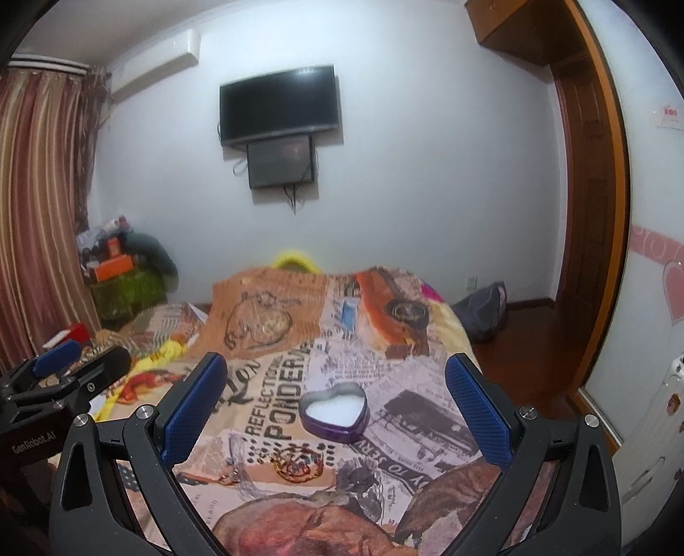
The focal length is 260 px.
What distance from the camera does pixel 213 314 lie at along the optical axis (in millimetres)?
808

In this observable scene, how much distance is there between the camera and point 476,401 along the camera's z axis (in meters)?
0.084

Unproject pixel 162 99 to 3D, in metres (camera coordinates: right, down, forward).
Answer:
(-1.227, -1.322, 1.250)

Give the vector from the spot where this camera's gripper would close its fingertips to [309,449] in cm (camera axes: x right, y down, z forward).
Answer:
(-3.1, 17.9, 16.3)

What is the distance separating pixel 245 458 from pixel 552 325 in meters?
2.088

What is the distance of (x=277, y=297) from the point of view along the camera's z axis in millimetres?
834

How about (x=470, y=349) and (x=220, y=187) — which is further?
(x=220, y=187)

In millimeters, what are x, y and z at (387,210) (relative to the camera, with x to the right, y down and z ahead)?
(324, -430, 1514)

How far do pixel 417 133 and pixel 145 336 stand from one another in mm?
1804

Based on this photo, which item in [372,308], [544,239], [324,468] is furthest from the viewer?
[544,239]

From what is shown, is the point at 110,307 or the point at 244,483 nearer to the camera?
the point at 244,483

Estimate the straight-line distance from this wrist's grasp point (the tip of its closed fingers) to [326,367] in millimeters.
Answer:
349

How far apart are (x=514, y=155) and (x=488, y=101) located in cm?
41.3

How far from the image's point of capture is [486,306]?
1.382 metres

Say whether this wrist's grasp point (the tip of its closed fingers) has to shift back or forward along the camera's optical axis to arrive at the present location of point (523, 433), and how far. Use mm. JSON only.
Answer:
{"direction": "back", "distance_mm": 72}

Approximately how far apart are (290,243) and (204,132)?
37.37 inches

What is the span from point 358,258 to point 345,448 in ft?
4.555

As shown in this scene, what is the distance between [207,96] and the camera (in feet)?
4.172

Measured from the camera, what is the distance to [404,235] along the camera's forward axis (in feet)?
5.126

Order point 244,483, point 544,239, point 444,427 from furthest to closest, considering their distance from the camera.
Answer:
point 544,239 → point 444,427 → point 244,483

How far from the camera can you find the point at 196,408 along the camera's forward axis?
0.084 m

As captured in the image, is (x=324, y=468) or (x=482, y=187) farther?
(x=482, y=187)

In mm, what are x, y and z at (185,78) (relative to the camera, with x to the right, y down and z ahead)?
(-1032, -1423, 1207)

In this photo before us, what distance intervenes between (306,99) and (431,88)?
77.4cm

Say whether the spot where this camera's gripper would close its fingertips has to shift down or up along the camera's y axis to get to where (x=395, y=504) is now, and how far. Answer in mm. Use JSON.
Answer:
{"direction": "down", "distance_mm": 179}

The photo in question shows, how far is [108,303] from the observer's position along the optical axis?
1.280 metres

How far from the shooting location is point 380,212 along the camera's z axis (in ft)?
4.986
